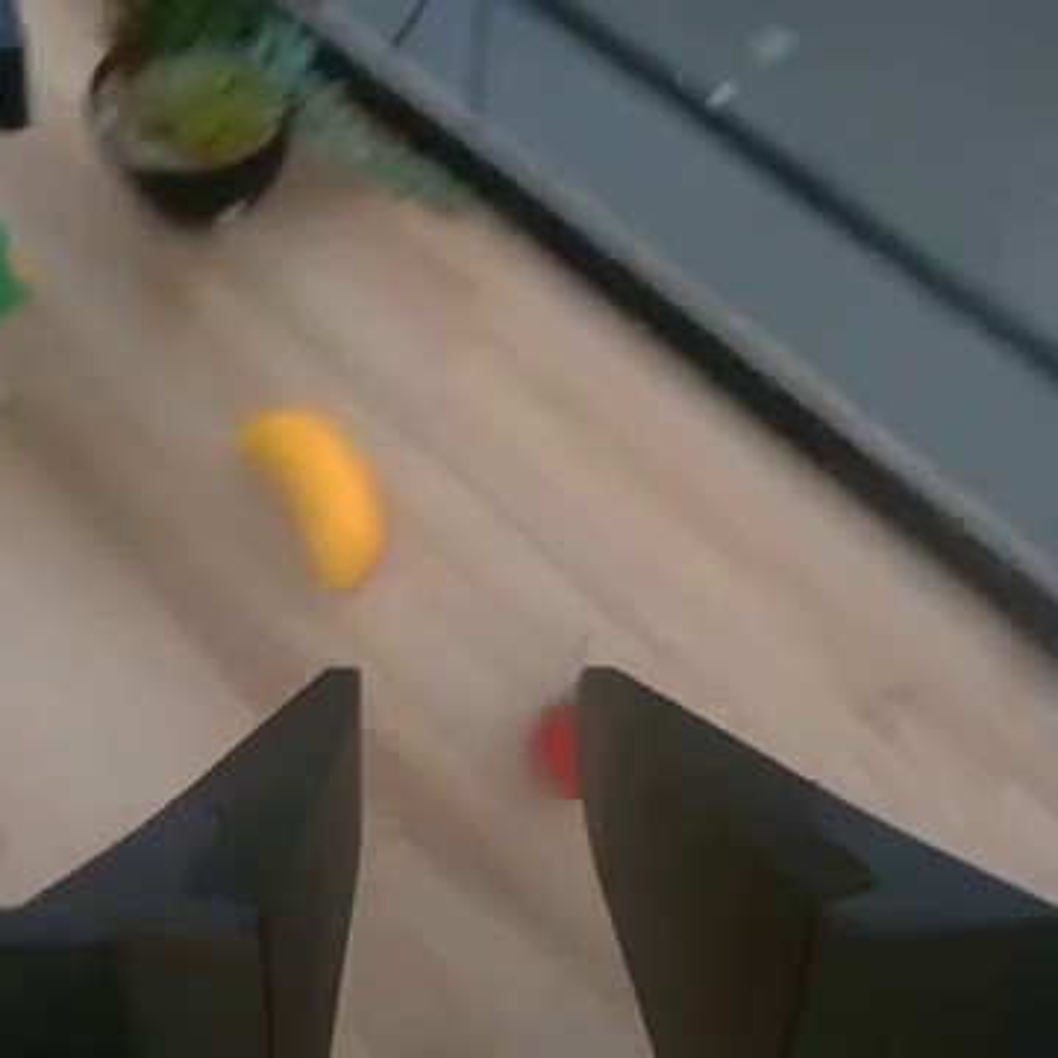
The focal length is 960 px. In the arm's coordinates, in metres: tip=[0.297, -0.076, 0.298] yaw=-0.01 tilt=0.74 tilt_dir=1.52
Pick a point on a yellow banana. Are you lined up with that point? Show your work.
Yellow banana: at (298, 445)
Going straight down, the gripper lands at: (391, 854)
Offset right in the picture ≈ -0.044 m
Offset up in the picture ≈ 0.175 m
Picture right, in the arm's axes = (cos(yaw), sin(yaw)) = (cos(-0.01), sin(-0.01)) = (1.000, -0.010)
Picture up, in the arm's axes = (-sin(yaw), cos(yaw)) = (0.010, 1.000)
Move = offset right × picture right + offset up × picture up = -0.044 × (1.000, -0.010) + 0.175 × (0.010, 1.000) = (-0.042, 0.175) m
Goal = tip + move = (0.297, -0.076) + (-0.042, 0.175) = (0.255, 0.099) m
Distance to move = √((-0.042)² + 0.175²) = 0.180 m
Lined up (within 0.02 m)? 0.180 ≥ 0.02, so no
